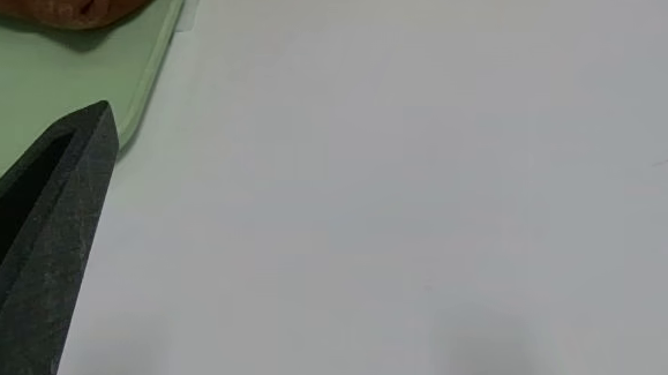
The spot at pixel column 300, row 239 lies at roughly 24.9 centimeters from the camera.
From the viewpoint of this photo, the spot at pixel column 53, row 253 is 9.4 centimeters away.
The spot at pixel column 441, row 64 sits 31.3 centimeters from the camera.
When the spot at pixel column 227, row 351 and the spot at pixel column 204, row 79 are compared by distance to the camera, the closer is the spot at pixel column 227, row 351.
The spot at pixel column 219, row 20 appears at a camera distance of 34.7 centimeters.
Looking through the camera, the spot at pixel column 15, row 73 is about 32.0 centimeters away.
